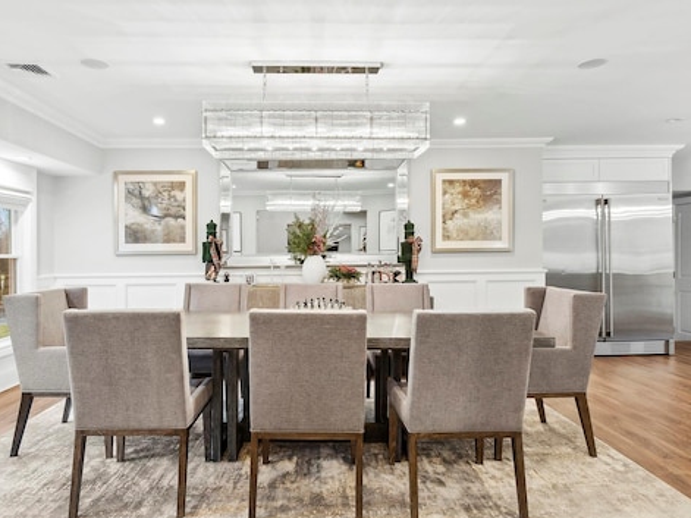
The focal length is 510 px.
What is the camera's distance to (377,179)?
5.62 metres

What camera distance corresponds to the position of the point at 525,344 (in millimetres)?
2238

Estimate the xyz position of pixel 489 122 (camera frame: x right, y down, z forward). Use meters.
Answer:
(1.33, -1.28, 4.90)

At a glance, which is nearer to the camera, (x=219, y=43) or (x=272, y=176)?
(x=219, y=43)

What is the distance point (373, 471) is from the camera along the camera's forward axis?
274 centimetres

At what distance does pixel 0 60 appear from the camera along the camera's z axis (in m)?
3.01

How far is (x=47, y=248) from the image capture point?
5.21m

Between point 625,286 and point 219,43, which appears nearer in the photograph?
point 219,43

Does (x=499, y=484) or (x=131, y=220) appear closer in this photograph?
(x=499, y=484)

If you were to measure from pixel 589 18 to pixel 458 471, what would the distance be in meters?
2.45

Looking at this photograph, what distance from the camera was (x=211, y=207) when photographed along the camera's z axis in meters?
5.52

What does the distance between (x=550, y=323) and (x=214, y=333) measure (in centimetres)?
218

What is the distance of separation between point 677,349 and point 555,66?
4752 mm

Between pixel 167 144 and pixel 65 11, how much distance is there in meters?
3.04

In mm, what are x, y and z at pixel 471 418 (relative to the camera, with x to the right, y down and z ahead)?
(533, 680, 2270)

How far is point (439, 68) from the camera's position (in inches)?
132

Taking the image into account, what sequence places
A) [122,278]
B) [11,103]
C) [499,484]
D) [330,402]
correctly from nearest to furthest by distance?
[330,402] → [499,484] → [11,103] → [122,278]

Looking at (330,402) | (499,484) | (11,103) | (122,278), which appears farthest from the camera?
(122,278)

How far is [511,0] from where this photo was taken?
97.6 inches

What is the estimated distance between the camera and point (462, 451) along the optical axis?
10.1 feet

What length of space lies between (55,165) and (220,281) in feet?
6.40

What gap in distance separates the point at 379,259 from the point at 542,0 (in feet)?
11.3

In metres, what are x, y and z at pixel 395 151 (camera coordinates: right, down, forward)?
(0.34, -0.74, 3.56)
